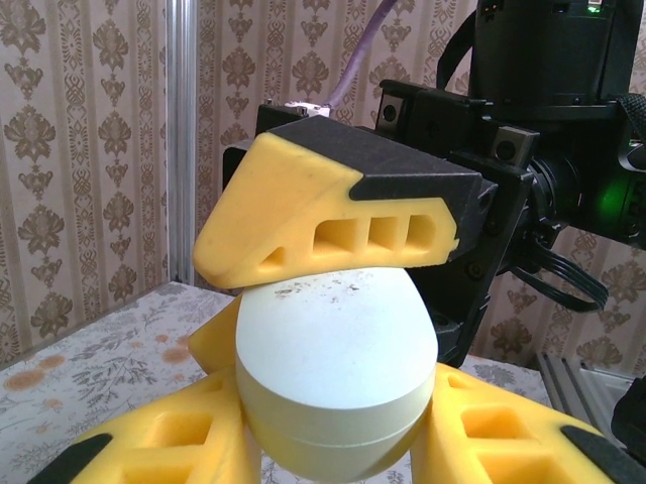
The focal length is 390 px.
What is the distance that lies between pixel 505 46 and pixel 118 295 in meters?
0.75

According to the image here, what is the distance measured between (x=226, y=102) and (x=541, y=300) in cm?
67.3

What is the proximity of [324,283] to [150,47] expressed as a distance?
2.508ft

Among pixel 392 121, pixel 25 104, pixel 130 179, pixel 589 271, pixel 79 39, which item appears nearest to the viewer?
pixel 392 121

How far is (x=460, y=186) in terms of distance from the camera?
3.67 inches

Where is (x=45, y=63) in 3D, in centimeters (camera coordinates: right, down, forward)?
(-37.9, -24.3, 52.6)

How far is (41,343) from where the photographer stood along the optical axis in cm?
59.2

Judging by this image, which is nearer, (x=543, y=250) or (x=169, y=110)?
(x=543, y=250)

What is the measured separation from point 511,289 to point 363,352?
682mm

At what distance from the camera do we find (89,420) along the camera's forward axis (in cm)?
44.0

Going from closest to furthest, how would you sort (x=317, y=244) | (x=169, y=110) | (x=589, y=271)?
(x=317, y=244) < (x=589, y=271) < (x=169, y=110)

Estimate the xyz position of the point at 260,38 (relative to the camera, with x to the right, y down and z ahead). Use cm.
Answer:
(-11.7, -36.4, 69.7)

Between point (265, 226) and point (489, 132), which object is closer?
point (265, 226)

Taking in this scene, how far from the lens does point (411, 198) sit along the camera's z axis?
3.50 inches

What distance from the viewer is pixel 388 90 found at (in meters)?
0.14

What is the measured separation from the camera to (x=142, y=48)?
26.45 inches

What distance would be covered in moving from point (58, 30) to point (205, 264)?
63.5cm

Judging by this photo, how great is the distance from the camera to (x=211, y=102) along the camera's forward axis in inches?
29.96

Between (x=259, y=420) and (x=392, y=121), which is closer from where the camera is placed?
(x=259, y=420)

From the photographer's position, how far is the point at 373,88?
65.9 cm

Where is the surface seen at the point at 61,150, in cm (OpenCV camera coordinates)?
(-38.8, -13.5, 56.9)

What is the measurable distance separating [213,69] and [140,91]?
0.459 ft

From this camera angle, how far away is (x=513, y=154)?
4.70 inches
